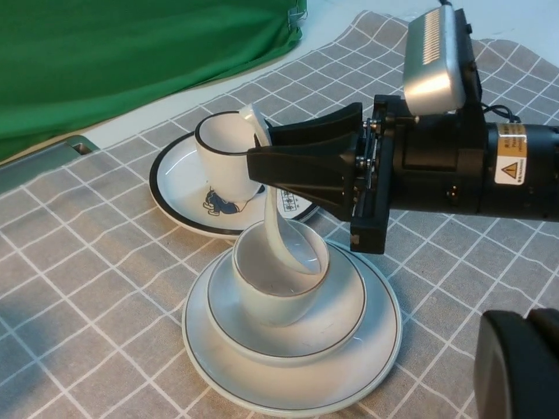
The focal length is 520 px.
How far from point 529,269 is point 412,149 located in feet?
0.93

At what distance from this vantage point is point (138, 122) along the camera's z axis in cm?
67.4

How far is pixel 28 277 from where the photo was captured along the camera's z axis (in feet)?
1.60

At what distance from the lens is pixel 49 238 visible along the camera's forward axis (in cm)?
52.2

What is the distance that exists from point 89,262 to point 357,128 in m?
0.30

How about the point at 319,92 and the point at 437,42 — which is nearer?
the point at 437,42

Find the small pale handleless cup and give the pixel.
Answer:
[268, 297]

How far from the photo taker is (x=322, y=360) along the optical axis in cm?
41.7

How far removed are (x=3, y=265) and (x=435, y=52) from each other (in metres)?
0.42

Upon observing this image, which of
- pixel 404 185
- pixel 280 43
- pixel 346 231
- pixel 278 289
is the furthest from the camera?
pixel 280 43

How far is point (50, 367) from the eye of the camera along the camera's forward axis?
421 millimetres

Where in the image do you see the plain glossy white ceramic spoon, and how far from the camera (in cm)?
[274,221], 38.5 cm

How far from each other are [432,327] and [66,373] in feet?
0.98

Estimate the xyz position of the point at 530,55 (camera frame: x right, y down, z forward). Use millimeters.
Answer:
(407, -250, 833)

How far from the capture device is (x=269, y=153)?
0.33 meters

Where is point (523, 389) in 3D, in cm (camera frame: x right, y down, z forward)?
(4.0, 2.9, 8.3)

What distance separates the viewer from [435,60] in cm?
26.3

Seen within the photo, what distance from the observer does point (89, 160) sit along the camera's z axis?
0.61m

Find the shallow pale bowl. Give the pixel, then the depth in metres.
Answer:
(318, 328), 0.434 metres

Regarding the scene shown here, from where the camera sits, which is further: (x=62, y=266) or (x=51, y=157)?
(x=51, y=157)
